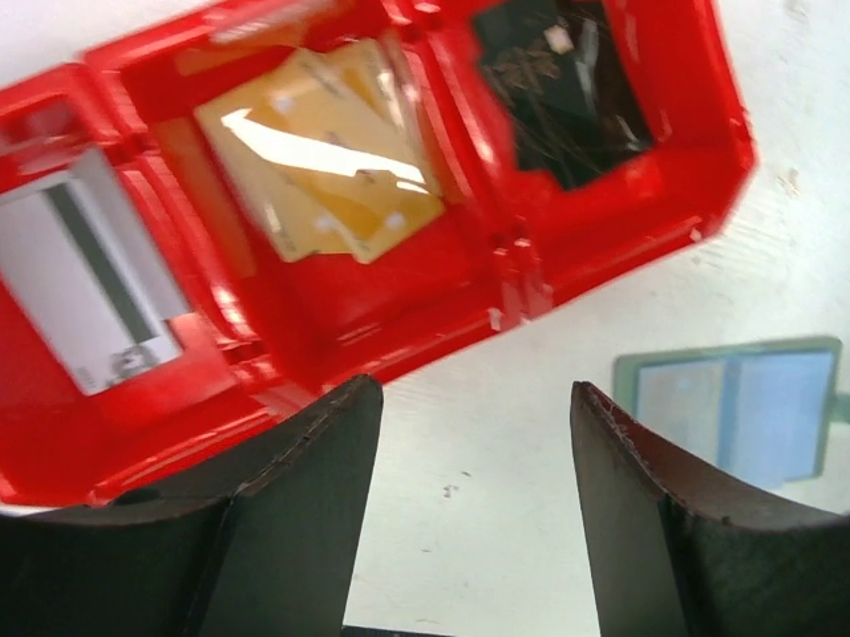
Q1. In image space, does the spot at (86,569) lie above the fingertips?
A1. no

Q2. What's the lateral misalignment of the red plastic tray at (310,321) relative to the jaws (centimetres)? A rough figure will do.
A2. left by 10

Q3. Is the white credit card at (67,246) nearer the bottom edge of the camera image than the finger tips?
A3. no

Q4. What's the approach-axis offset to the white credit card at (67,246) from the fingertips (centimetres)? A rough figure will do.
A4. 13

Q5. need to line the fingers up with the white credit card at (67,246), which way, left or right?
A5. left

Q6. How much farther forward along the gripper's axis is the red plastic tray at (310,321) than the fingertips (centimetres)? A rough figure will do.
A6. 12

